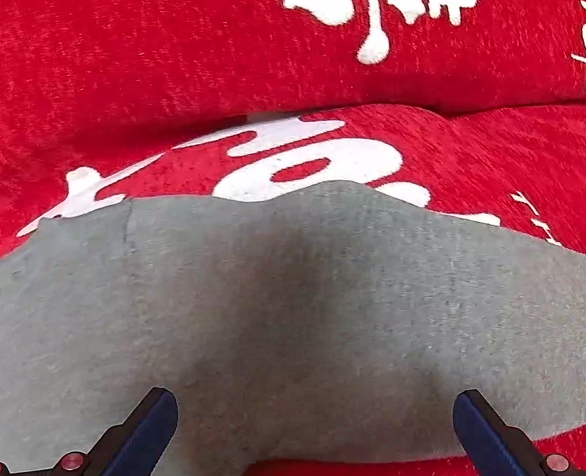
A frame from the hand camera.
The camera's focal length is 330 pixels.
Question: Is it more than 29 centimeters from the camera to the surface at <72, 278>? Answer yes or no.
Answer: No.

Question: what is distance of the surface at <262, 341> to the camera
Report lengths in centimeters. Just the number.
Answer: 14.2

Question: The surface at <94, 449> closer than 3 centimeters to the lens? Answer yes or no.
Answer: No.

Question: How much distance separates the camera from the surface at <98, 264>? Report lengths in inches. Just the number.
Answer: 7.5

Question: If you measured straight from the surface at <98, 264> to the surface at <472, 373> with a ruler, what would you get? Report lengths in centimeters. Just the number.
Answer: 22.3

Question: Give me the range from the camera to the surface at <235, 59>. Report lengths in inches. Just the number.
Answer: 8.8

